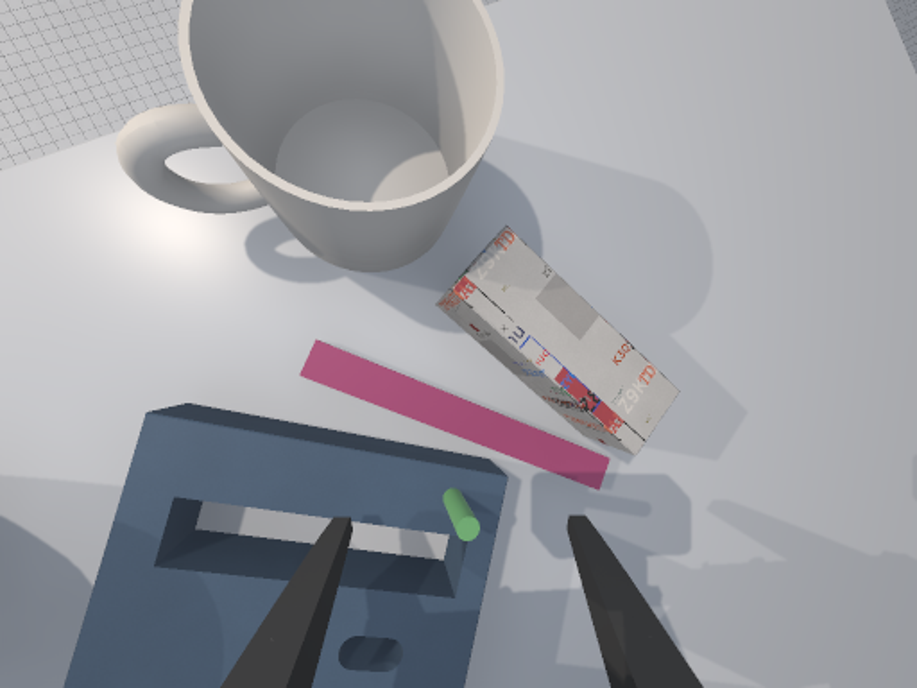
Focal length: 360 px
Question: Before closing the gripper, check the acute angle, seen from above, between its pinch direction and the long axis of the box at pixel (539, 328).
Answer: 41 deg

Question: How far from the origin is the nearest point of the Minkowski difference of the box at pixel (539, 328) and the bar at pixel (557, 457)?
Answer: 0.005 m

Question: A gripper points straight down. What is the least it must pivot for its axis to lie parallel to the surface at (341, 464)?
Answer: 90 deg

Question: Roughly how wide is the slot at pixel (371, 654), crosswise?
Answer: 0.012 m

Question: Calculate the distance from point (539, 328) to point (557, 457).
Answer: 0.071 m

